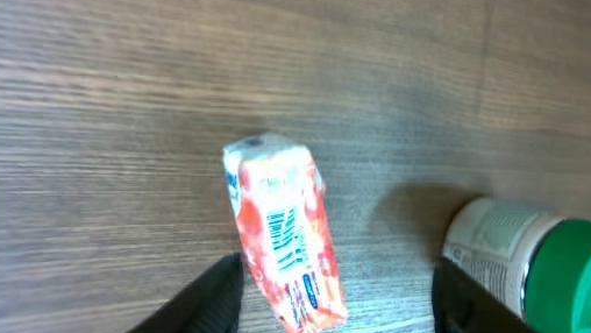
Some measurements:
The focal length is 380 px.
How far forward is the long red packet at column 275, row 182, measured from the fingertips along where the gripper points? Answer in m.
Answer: The long red packet at column 275, row 182: 0.033 m.
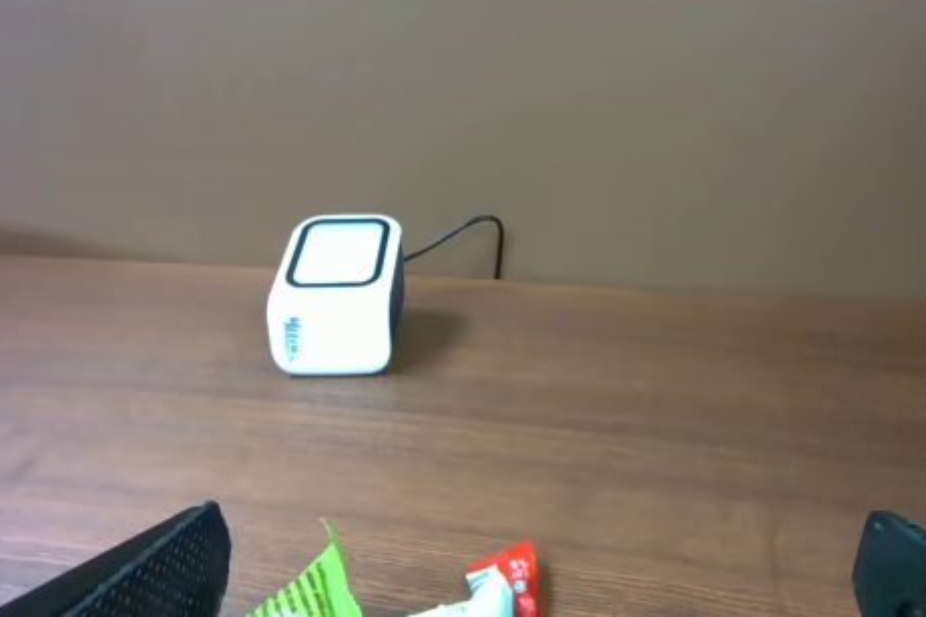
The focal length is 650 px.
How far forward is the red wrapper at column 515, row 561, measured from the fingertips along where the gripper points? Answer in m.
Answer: The red wrapper at column 515, row 561: 0.154 m.
